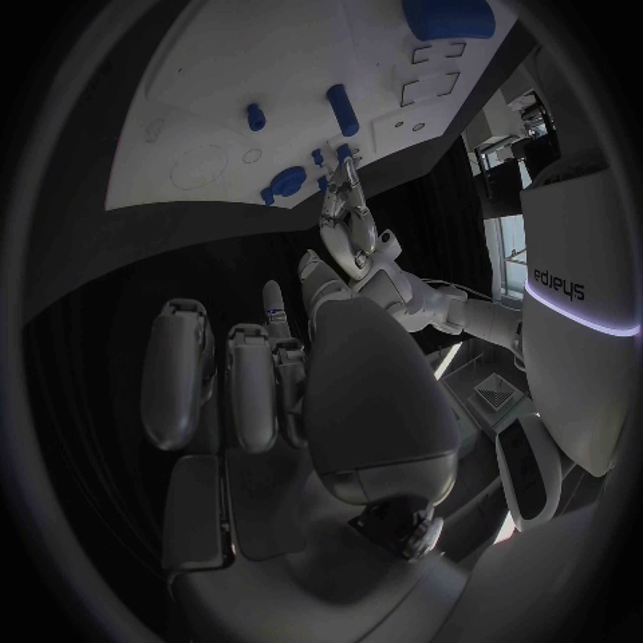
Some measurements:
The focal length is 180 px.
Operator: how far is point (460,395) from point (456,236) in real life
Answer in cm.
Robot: 164
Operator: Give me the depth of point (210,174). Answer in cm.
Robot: 16
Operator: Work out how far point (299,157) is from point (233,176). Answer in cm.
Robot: 10
